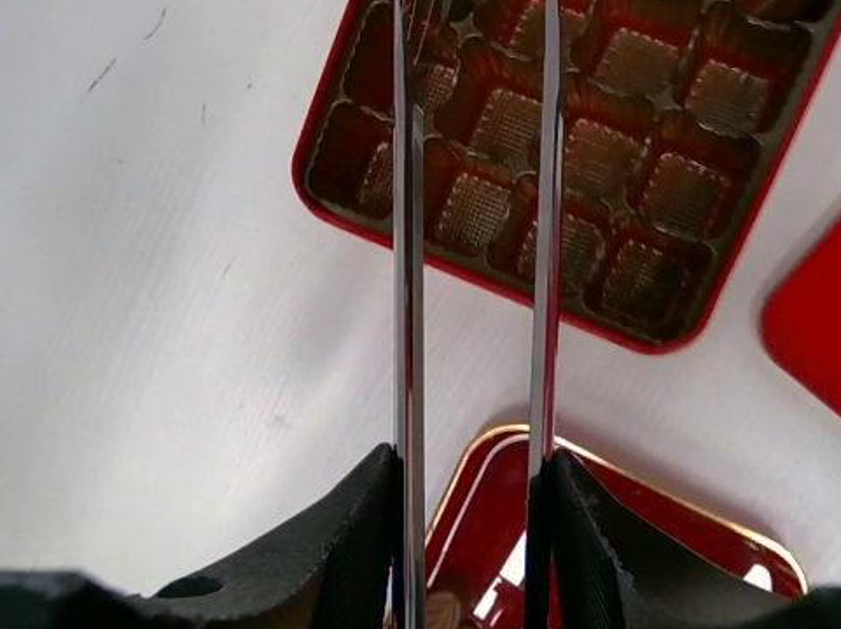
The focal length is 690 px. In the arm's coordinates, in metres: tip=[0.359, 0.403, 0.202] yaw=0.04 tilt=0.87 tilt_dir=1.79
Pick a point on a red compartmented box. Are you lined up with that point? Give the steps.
Red compartmented box: pixel (695, 58)
Spot straight below the gripper: (558, 410)
Gap right in the picture ≈ 0.060 m
Gap up in the picture ≈ 0.151 m
Picture right, in the arm's axes = (cos(yaw), sin(yaw)) = (cos(0.04), sin(0.04)) = (0.999, 0.040)
Picture up, in the arm's axes = (-sin(yaw), cos(yaw)) = (-0.040, 0.999)
Move = gap right × picture right + gap up × picture up = 0.060 × (0.999, 0.040) + 0.151 × (-0.040, 0.999) = (0.054, 0.153) m
Goal = tip + move = (0.359, 0.403) + (0.054, 0.153) = (0.413, 0.556) m
Length of the move = √(0.054² + 0.153²) = 0.162 m
Lined up (within 0.02 m)? 0.162 ≥ 0.02, so no
